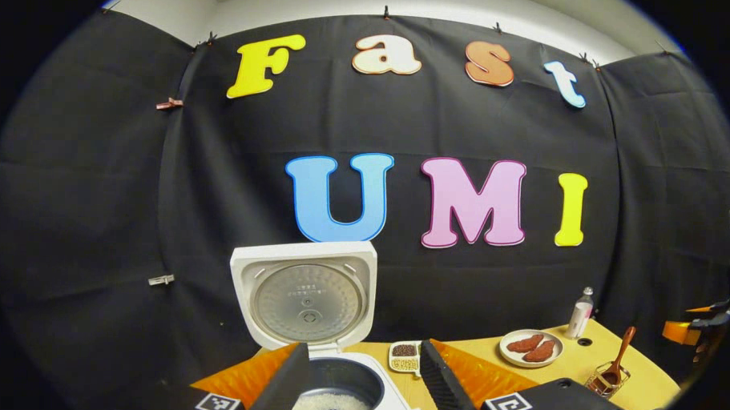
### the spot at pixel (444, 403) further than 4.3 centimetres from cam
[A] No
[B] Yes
B

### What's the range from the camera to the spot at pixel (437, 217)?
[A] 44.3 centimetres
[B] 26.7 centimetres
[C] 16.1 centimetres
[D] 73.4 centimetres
D

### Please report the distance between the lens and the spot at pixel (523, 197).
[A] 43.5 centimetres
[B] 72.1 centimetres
B

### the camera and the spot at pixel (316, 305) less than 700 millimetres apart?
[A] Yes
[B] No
A

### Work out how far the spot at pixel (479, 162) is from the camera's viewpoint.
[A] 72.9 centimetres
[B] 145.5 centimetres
A

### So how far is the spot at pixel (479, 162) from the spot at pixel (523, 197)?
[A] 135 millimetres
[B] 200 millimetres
B

